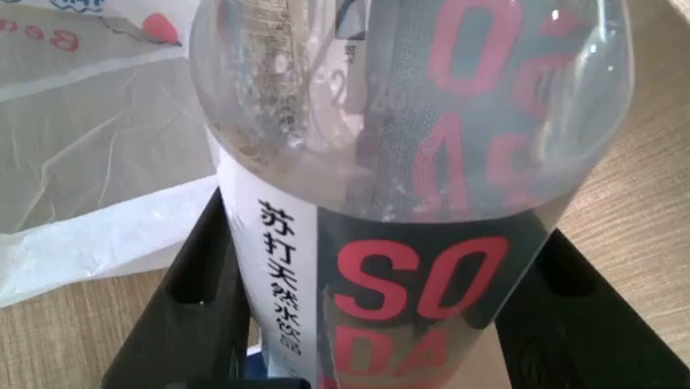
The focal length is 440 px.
<question>As seen in the photo, which lies farther from the camera: the shopping bag at (42, 125) or the spot at (95, 15)?</question>
<answer>spot at (95, 15)</answer>
<question>Is the spot at (322, 346) less than 5 cm from the camera?</question>
<answer>No</answer>
<question>Need depth of the spot at (44, 179) from the camera. Give it in cm. Just the number.</question>
<answer>23.2</answer>
<question>Please tell me the depth of the spot at (685, 211) as seen from the camera. Give it in cm. Just the number.</question>
<answer>28.3</answer>
<question>Estimate the camera's range to the spot at (105, 223). Give it in cm. Just the number.</question>
<answer>17.9</answer>
<question>How far does the spot at (322, 346) sit from the shopping bag at (42, 125), in cm? Just the number.</question>
<answer>24.7</answer>
<question>Find the distance between the spot at (215, 297) and the camera. Give it in cm. Just the number.</question>
<answer>8.3</answer>
<question>is the spot at (192, 346) closer than 10 cm to the camera</question>
<answer>Yes</answer>
